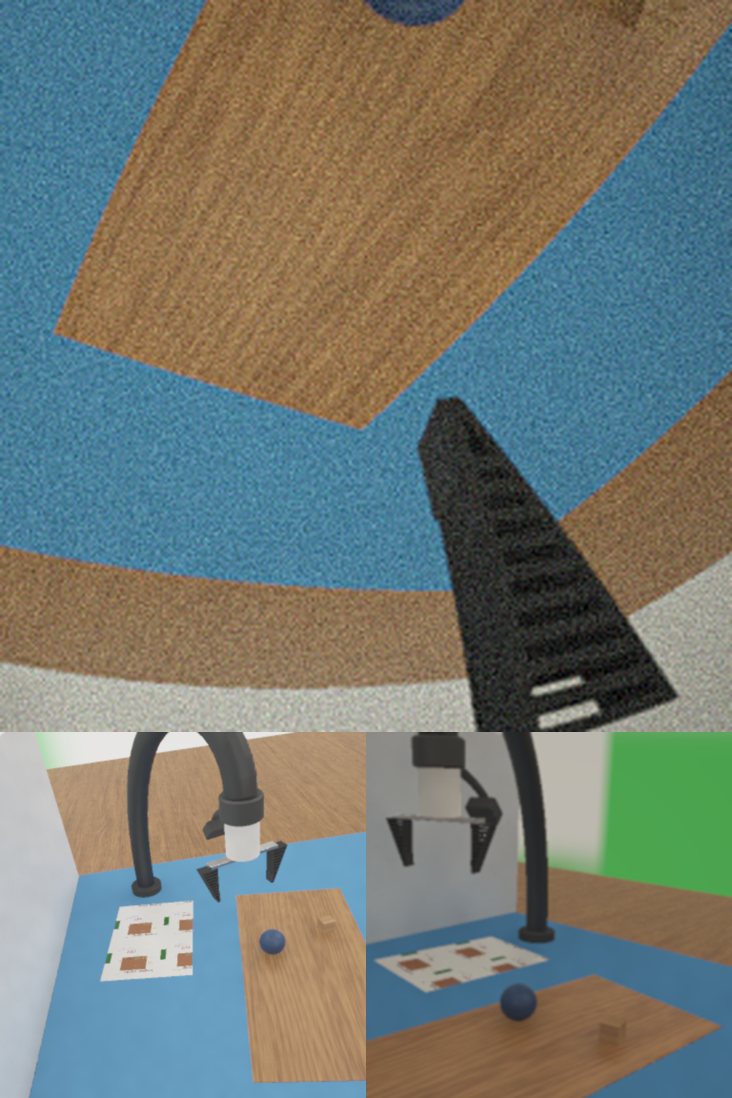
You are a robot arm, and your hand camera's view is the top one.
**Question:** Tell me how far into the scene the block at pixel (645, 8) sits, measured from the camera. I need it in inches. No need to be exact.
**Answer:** 10 inches

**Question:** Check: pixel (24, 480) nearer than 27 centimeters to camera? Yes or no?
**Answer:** no

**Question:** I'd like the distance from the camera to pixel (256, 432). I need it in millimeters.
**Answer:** 513 millimeters

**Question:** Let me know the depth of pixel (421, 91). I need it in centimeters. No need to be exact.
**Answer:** 31 centimeters

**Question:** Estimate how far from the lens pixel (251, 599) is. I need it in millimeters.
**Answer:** 2511 millimeters

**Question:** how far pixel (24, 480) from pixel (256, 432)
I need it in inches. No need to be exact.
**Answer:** 10 inches

